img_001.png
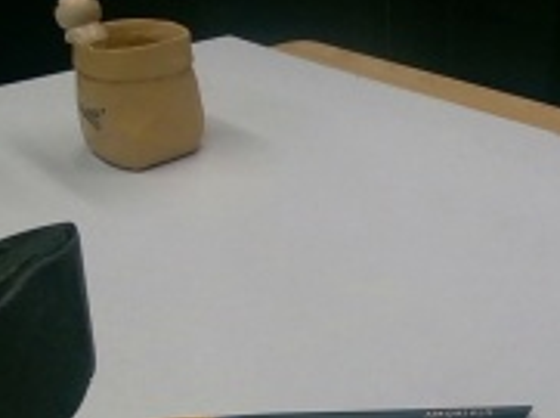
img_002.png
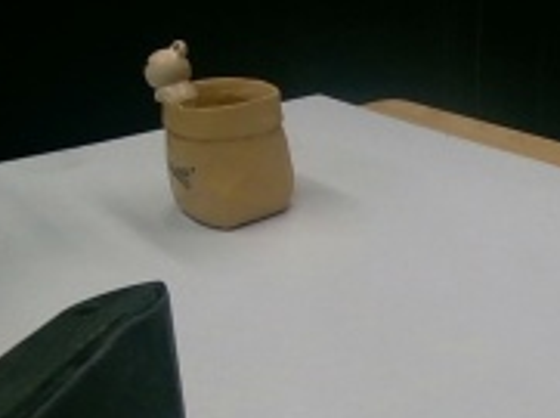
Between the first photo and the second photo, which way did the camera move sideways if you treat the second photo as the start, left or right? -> Right.
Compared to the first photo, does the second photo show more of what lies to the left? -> Yes.
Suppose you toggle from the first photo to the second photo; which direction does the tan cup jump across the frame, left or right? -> Right.
